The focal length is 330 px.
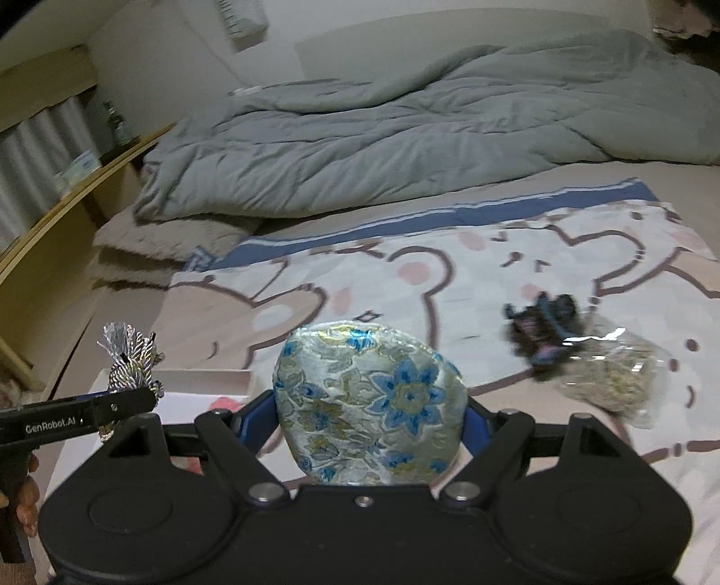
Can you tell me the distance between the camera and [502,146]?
1.917ft

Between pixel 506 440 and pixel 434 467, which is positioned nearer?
pixel 506 440

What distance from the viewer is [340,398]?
0.367 feet

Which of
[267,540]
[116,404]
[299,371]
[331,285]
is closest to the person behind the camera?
[267,540]

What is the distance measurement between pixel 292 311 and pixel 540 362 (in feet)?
1.107

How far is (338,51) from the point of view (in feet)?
2.792

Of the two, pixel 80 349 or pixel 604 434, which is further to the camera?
pixel 80 349

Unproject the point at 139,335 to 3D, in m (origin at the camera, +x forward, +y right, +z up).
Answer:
(0.227, -0.180, -0.015)

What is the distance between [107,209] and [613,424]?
4.654 ft

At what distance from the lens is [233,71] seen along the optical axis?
891 millimetres

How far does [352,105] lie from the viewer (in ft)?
2.580

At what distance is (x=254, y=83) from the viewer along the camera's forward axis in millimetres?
930

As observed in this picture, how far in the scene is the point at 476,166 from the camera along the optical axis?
60.4 cm

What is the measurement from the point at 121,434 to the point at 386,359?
84mm

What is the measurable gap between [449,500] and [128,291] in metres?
0.916

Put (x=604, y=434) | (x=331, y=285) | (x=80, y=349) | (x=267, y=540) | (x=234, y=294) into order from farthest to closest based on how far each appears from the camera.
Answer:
(x=80, y=349), (x=234, y=294), (x=331, y=285), (x=604, y=434), (x=267, y=540)

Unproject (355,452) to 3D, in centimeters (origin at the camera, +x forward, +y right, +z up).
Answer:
(11.5, -0.3, -4.9)

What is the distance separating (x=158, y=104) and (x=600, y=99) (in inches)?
57.50

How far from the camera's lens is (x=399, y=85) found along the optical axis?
30.69 inches

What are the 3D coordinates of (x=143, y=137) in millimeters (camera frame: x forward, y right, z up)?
(992, -881, 716)

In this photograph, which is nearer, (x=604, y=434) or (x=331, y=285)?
(x=604, y=434)

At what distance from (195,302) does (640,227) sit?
0.754 meters

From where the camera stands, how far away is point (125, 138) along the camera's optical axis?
36.20 inches
